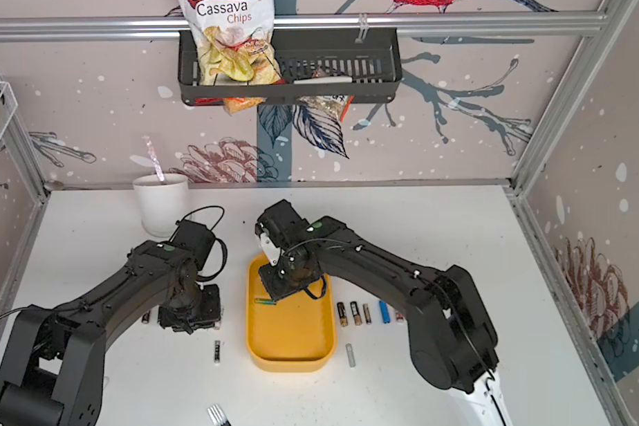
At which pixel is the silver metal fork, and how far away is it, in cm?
(220, 421), 86.8 cm
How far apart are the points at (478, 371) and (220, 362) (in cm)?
47.3
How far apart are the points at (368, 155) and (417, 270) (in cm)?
66.5
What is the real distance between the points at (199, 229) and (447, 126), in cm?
71.6
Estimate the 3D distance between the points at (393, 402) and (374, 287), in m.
0.335
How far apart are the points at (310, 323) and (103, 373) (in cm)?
54.6
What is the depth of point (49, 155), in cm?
122.2
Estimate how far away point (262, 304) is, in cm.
101.7
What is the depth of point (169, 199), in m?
1.050
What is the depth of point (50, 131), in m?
1.170
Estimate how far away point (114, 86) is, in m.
1.092
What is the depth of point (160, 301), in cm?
65.4
